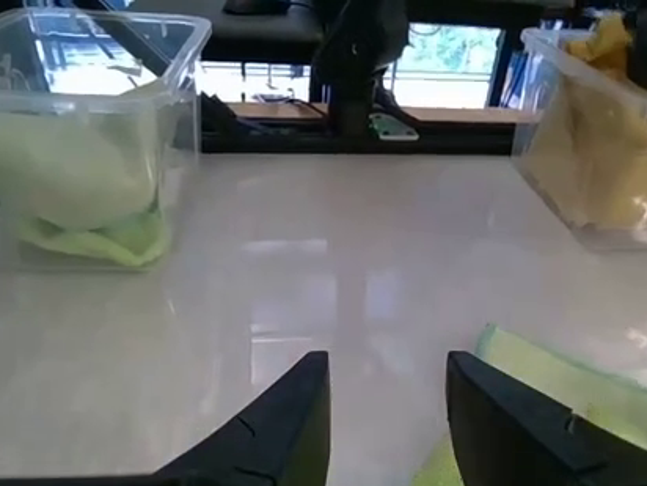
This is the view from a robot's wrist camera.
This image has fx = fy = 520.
To be in line with the bin at (44, 101), the fingertips should slide 20.0 cm to the left.
The bin at (44, 101) has a depth from the camera of 32.2 cm.
In the gripper frame, the vertical correction needed to align with the bin at (44, 101) is 5.2 cm up.
